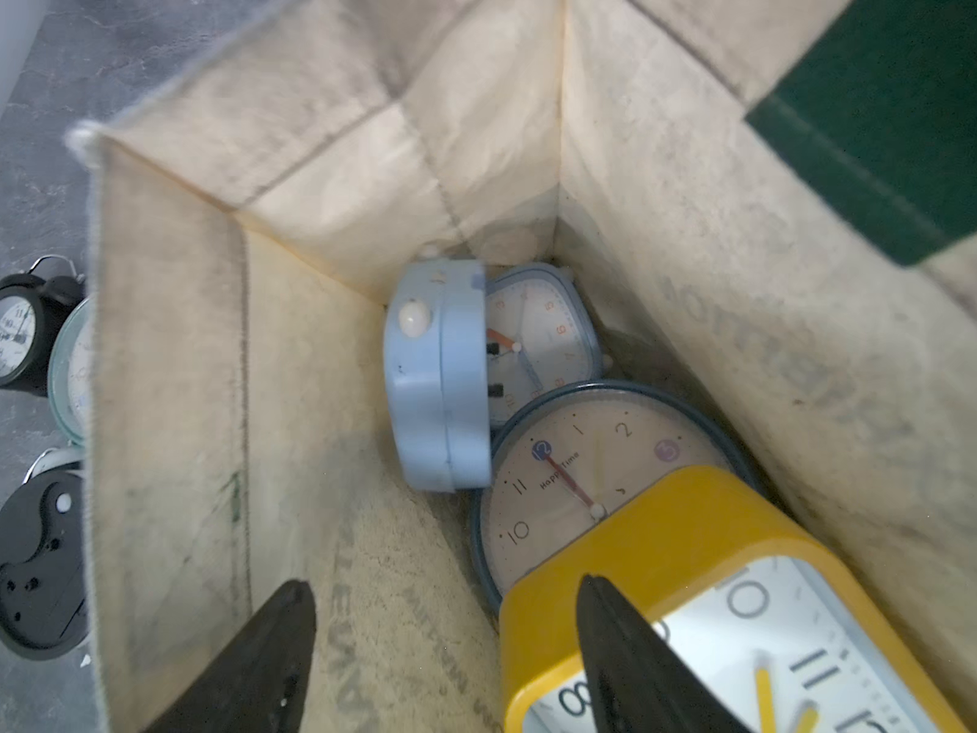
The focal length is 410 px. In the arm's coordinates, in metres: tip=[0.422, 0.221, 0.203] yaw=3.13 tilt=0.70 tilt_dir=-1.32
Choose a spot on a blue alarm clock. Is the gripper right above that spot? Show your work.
Blue alarm clock: pixel (438, 349)
Where the gripper would land: (495, 523)
Gap right in the image ≈ -0.013 m
Gap up in the image ≈ 0.066 m
Image right, in the arm's axes = (cos(yaw), sin(yaw)) = (cos(3.13), sin(3.13)) = (-1.000, 0.012)
Image up, in the arm's axes = (-sin(yaw), cos(yaw)) = (-0.012, -1.000)
Move = gap right × image right + gap up × image up = -0.013 × (-1.000, 0.012) + 0.066 × (-0.012, -1.000) = (0.012, -0.066) m
New position = tip + move = (0.422, 0.221) + (0.012, -0.066) = (0.434, 0.155) m
Distance to move = √(0.012² + (-0.066)²) = 0.067 m
Lined up (within 0.02 m)? 0.067 ≥ 0.02, so no
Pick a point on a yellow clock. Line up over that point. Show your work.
Yellow clock: pixel (755, 604)
Where the gripper would land: (495, 523)
Gap right in the image ≈ 0.077 m
Gap up in the image ≈ -0.005 m
Image right, in the arm's axes = (cos(yaw), sin(yaw)) = (cos(3.13), sin(3.13)) = (-1.000, 0.012)
Image up, in the arm's axes = (-sin(yaw), cos(yaw)) = (-0.012, -1.000)
Move = gap right × image right + gap up × image up = 0.077 × (-1.000, 0.012) + (-0.005) × (-0.012, -1.000) = (-0.077, 0.006) m
New position = tip + move = (0.422, 0.221) + (-0.077, 0.006) = (0.345, 0.227) m
Distance to move = √((-0.077)² + 0.006²) = 0.077 m
Lined up to begin with (within 0.02 m)? 0.077 ≥ 0.02, so no
